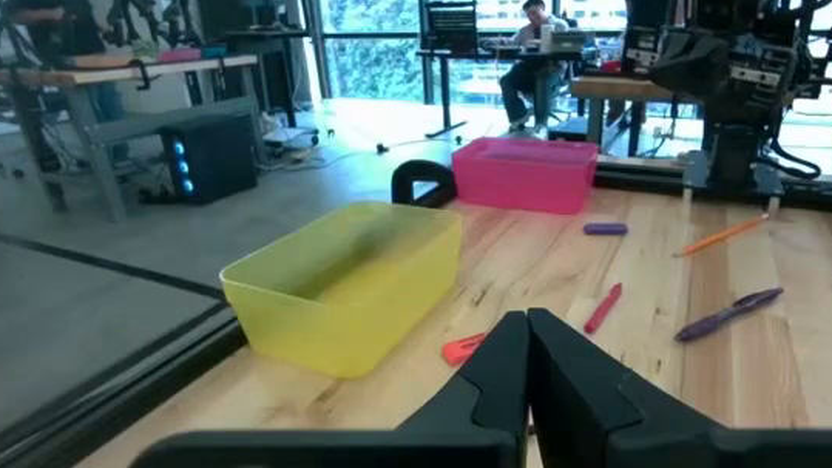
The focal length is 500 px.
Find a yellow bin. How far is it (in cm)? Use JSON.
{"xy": [337, 288], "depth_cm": 47.5}
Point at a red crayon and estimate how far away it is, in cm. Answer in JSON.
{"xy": [607, 303], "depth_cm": 44.5}
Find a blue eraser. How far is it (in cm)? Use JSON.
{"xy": [598, 229], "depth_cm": 59.1}
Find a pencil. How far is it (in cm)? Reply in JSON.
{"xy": [752, 223], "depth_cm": 60.2}
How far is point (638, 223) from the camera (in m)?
0.615
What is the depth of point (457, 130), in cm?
416.5
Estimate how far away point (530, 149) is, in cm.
74.4
